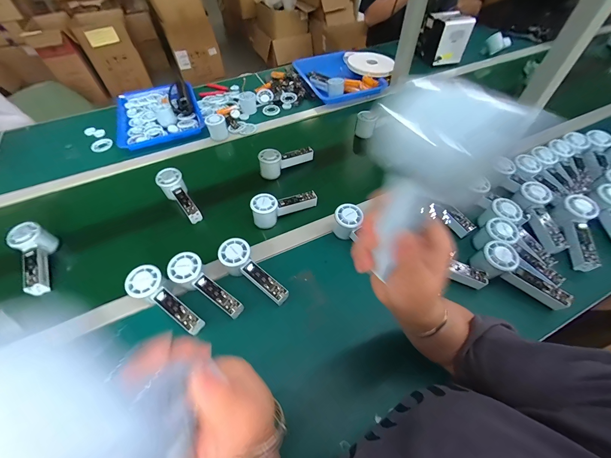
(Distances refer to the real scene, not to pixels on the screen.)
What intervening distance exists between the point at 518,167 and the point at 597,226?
18.5cm

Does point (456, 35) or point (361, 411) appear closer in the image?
point (361, 411)

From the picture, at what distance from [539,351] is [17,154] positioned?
1.25 m

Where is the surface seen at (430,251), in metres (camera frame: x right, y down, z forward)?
(0.094, 0.017, 0.196)

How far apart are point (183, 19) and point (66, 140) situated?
203.3 centimetres

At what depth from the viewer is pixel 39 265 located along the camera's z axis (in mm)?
517

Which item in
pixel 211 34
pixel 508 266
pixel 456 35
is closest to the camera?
pixel 508 266

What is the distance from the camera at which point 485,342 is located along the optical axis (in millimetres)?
293

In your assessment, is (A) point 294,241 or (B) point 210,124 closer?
(A) point 294,241

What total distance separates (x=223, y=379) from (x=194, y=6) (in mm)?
2862

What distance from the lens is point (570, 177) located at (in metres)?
0.62

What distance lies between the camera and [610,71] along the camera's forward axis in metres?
1.17

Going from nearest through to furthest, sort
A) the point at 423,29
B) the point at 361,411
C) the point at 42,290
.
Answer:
the point at 361,411, the point at 42,290, the point at 423,29

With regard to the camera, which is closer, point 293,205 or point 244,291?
point 244,291

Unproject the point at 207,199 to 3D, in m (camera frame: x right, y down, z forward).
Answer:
(-0.261, -0.078, 0.691)

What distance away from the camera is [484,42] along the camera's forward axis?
1067mm

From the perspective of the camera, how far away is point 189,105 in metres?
0.86

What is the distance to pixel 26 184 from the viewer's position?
0.71 m

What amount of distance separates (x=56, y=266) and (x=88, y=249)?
6.7 cm

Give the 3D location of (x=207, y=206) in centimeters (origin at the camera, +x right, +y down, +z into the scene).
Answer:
(-26.1, -6.0, 69.0)

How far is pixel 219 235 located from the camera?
70.4 centimetres

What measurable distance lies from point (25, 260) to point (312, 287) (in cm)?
56.7

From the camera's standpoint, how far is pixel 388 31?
1.31 metres
